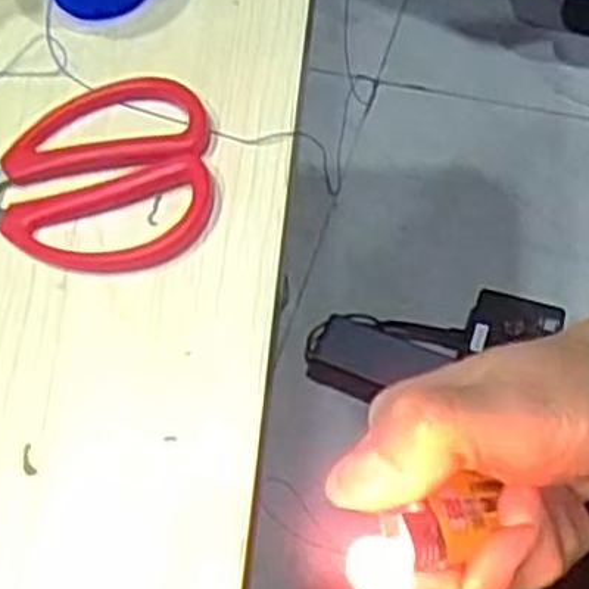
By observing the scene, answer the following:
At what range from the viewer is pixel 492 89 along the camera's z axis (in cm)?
101.3

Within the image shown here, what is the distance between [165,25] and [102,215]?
9.9 centimetres

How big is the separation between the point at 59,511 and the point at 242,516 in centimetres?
6.3

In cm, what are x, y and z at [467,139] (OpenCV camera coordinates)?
(17.7, -15.9, 99.8)

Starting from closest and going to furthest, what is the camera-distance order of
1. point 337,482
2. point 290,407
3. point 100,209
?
point 337,482 < point 100,209 < point 290,407

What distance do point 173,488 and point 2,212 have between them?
0.449ft

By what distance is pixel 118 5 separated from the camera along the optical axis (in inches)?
16.97

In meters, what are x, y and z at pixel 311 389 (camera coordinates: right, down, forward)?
(0.016, 0.086, 0.894)

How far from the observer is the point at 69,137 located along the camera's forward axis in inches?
16.31

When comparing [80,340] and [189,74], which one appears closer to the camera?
[80,340]

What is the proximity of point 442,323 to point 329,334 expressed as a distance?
11.7 cm

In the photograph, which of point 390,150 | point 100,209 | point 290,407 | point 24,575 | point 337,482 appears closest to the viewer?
point 337,482

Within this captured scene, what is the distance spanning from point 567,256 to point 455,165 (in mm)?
148

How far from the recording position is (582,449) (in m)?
0.23

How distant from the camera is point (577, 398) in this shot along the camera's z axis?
23.6 centimetres

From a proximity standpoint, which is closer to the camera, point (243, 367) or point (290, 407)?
point (243, 367)

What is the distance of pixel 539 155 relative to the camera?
986 mm

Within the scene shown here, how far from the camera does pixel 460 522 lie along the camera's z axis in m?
0.24

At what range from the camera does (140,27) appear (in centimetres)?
43.7

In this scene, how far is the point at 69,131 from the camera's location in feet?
1.36

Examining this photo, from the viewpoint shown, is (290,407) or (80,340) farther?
(290,407)

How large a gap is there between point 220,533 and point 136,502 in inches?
1.23

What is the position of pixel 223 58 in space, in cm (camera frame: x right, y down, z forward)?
(-3.0, -10.1, 42.2)
